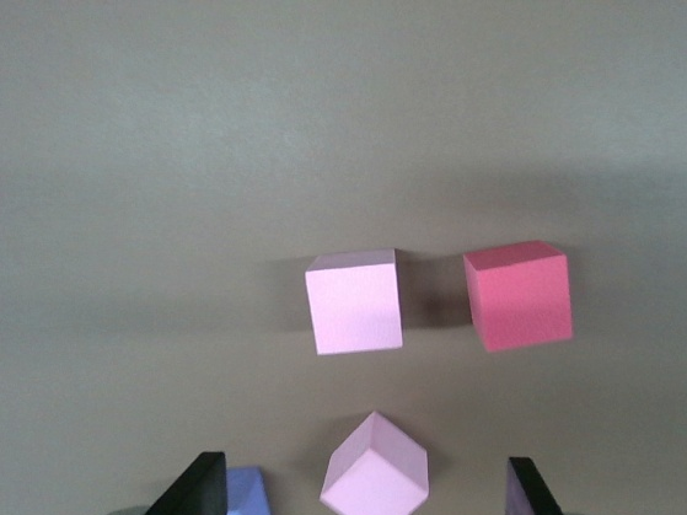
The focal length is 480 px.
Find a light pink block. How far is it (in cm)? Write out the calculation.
Position in the image: (350, 285)
Edges: (309, 306), (399, 297)
Size in pixels = √((399 − 309)² + (306 − 297)²) = 90 px
Real size ≈ 6.0 cm
Depth = focal length × real size / size in pixels = 480 × 6.0 / 90 = 32.0 cm
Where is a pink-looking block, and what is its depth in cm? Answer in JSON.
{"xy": [375, 486], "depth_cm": 36.5}
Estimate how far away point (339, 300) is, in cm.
32.0
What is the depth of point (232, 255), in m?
0.374
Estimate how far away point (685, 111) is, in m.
0.347
